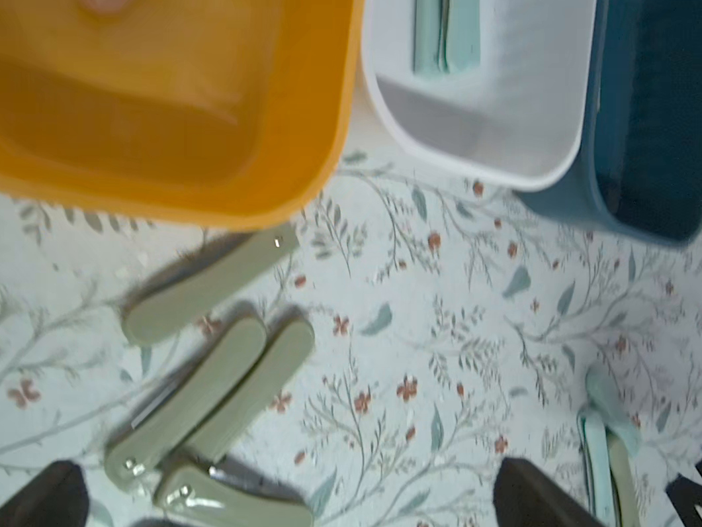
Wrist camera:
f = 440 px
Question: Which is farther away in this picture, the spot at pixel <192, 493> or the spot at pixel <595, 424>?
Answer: spot at pixel <595, 424>

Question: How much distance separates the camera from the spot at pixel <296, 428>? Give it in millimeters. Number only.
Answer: 259

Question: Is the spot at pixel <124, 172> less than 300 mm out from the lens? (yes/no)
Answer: Yes

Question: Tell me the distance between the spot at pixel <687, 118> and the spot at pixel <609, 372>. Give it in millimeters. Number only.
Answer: 206

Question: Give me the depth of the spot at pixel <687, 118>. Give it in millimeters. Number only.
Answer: 391

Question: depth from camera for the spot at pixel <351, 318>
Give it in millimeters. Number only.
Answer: 272

